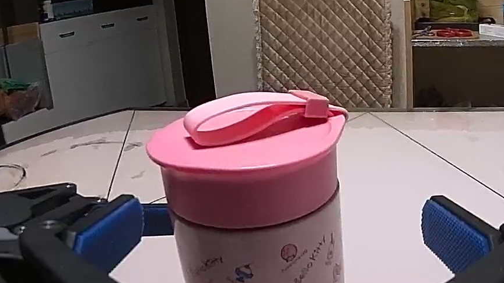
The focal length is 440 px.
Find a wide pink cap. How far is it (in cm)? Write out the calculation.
Position in the image: (248, 161)
Edge pixels: (159, 164), (335, 156)
Apparent size = sqrt((335 - 159)**2 + (164 - 156)**2) = 176 px
Physical size ~ 7.1 cm
Distance = focal length * physical size / apparent size = 440 * 7.1 / 176 = 17.8 cm
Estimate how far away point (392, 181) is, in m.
0.421
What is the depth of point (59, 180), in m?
0.481
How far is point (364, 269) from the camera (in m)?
0.292
